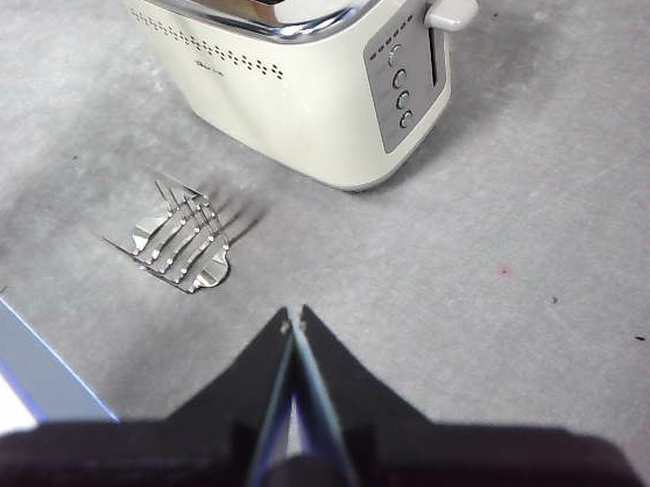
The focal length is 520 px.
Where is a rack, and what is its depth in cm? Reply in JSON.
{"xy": [183, 241], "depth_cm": 47.9}
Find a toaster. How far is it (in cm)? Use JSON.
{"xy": [285, 57], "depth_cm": 32.1}
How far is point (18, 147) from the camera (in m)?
0.63
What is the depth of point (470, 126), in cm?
45.0
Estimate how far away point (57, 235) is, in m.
0.53
